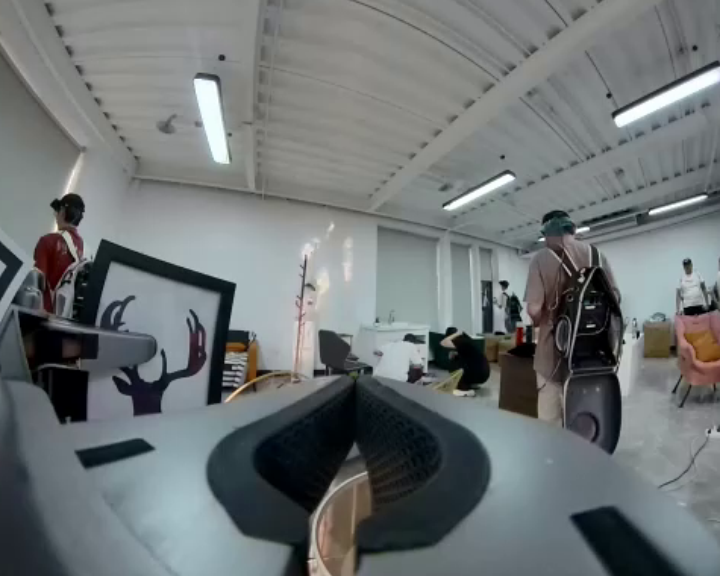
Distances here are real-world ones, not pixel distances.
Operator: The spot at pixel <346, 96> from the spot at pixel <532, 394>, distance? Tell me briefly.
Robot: Roughly 2.76 m in a straight line.
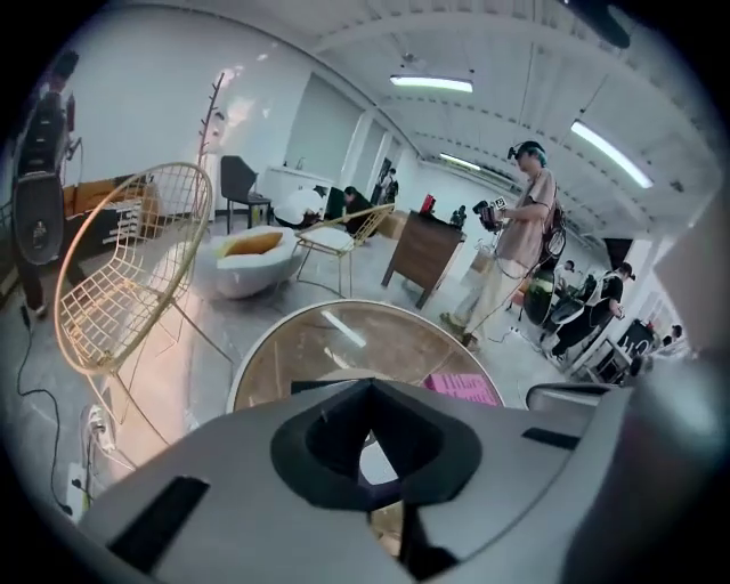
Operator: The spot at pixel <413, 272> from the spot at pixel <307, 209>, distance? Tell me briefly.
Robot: Roughly 1.46 m in a straight line.
